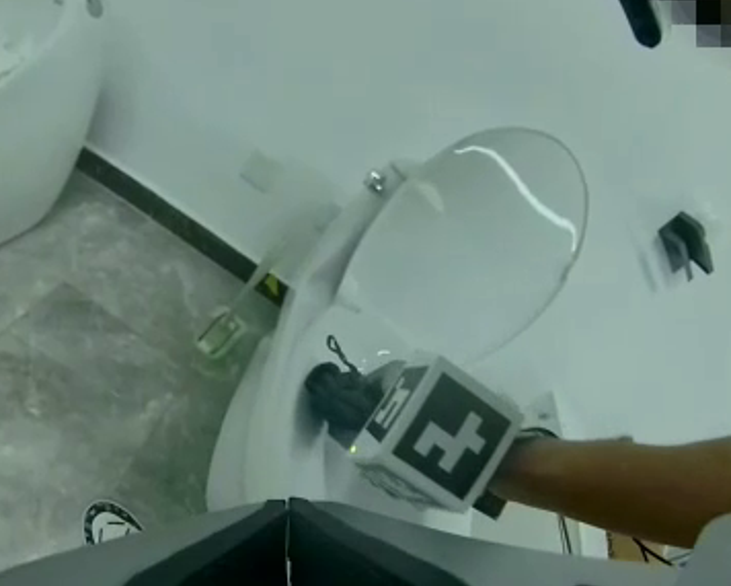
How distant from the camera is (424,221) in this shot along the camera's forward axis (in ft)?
1.655

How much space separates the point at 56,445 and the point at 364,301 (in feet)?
2.097

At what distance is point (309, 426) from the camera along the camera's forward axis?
0.326 meters

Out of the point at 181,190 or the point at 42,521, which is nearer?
the point at 42,521

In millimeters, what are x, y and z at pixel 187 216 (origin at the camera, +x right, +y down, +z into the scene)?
(-535, -257, 866)

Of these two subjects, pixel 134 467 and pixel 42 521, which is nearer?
pixel 42 521

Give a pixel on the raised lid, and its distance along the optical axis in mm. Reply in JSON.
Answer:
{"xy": [485, 243], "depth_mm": 533}

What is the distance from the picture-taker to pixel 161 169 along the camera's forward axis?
0.794 meters

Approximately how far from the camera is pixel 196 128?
0.738 meters

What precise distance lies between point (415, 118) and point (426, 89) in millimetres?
70

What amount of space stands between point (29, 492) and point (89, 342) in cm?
34.7

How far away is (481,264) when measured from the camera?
1.793 feet

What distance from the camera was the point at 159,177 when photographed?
0.807 m

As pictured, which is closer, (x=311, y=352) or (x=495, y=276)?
(x=311, y=352)

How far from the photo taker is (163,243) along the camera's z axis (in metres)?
0.841

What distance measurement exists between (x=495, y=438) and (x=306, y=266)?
481 millimetres

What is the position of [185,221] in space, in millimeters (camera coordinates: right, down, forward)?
(-548, -247, 874)

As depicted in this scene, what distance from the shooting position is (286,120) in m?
0.733
